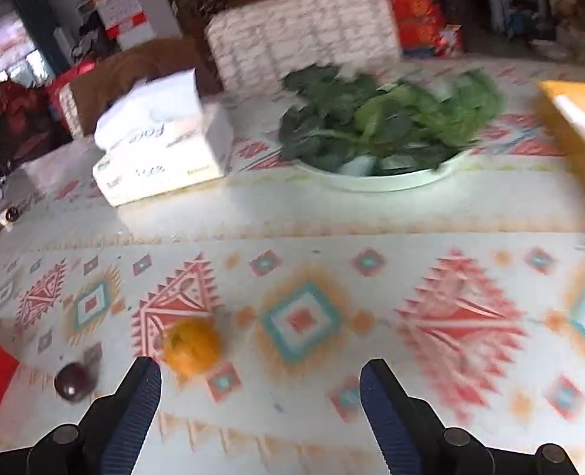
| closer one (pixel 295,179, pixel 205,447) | pixel 205,447 |
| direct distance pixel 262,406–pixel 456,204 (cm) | 18.6 |
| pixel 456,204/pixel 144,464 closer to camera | pixel 144,464 |
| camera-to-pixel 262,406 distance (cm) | 16.9 |
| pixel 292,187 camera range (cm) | 30.5 |
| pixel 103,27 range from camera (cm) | 214.4 |
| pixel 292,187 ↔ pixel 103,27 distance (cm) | 281.3 |
